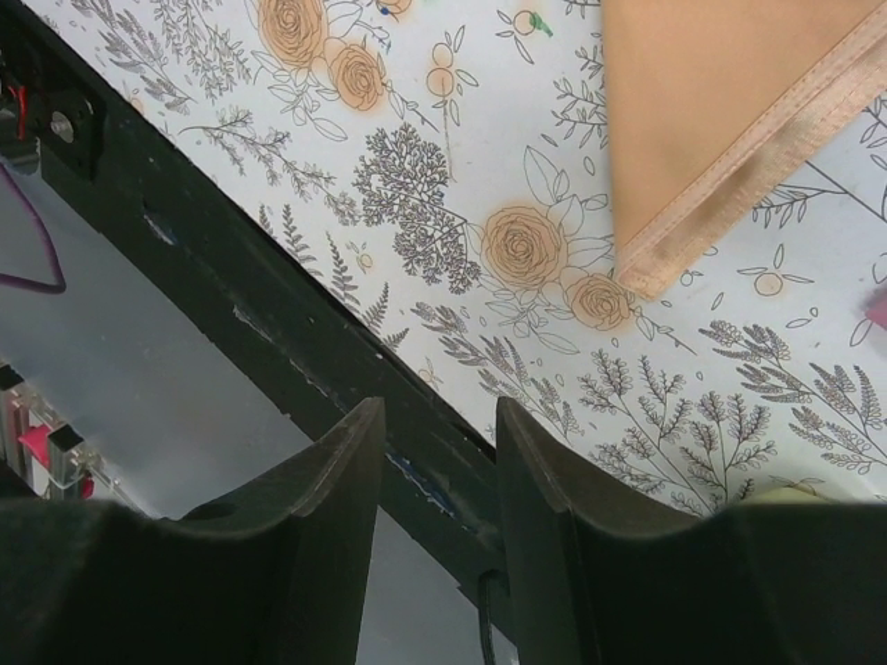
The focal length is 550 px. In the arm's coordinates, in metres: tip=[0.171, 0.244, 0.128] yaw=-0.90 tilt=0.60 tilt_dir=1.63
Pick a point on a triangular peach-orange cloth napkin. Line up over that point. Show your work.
Triangular peach-orange cloth napkin: pixel (728, 90)
Where the gripper would land: (572, 263)
Error right in the image ≈ 0.045 m
Error up in the image ≈ 0.073 m
Image right, in the arm's axes = (cos(yaw), sin(yaw)) = (cos(-0.90), sin(-0.90)) = (0.622, -0.783)
Image up, in the arm's axes = (-sin(yaw), cos(yaw)) = (0.783, 0.622)
Move = error right × image right + error up × image up = 0.045 × (0.622, -0.783) + 0.073 × (0.783, 0.622) = (0.085, 0.010) m
New position = tip + move = (0.171, 0.244) + (0.085, 0.010) = (0.256, 0.254) m
Distance to move = √(0.085² + 0.010²) = 0.086 m
Lined up before moving (within 0.02 m)? 0.086 ≥ 0.02, so no
